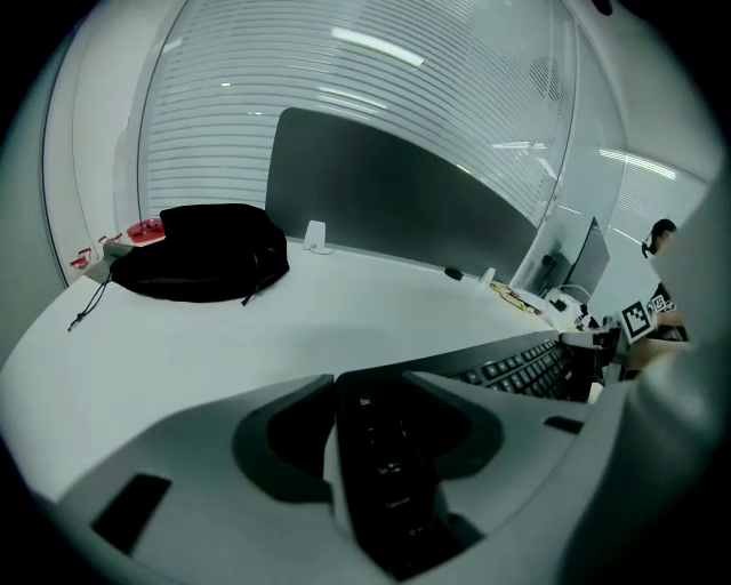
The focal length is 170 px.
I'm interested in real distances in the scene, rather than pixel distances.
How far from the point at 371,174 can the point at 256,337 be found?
1.047 feet

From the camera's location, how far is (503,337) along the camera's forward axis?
0.845ft

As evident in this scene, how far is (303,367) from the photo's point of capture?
0.132 metres

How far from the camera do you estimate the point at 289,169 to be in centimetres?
25.2

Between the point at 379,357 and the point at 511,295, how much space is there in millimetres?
565

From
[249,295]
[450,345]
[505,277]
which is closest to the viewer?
[249,295]

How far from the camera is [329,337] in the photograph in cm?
16.8

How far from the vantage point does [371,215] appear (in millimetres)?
333

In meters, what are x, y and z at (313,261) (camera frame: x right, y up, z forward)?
(-0.094, 0.052, 0.296)

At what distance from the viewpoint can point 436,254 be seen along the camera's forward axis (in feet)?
1.373

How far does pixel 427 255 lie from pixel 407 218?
0.375ft

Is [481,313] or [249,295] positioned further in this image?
[481,313]

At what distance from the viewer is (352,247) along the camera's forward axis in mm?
367

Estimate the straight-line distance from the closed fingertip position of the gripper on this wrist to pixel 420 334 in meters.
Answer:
0.118

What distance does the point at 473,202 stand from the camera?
0.350 metres

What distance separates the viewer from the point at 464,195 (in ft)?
1.105

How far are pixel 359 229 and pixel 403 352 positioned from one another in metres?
0.263

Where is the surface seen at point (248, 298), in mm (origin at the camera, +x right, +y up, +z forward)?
(-130, -9, 169)

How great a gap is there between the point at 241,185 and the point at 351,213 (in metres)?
0.233

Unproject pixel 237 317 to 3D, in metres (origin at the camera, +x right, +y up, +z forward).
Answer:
(-0.132, -0.027, 0.150)

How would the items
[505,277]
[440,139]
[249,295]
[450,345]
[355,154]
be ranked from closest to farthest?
1. [249,295]
2. [450,345]
3. [355,154]
4. [440,139]
5. [505,277]

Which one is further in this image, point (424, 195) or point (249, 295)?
point (424, 195)

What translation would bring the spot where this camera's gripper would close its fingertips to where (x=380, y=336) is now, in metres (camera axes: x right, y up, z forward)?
(0.008, 0.001, 0.079)

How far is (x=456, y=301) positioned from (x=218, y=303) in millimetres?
383

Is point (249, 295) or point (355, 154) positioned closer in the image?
point (249, 295)

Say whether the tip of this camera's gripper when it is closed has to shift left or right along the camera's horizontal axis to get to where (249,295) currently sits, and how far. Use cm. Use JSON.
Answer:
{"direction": "left", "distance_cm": 13.9}
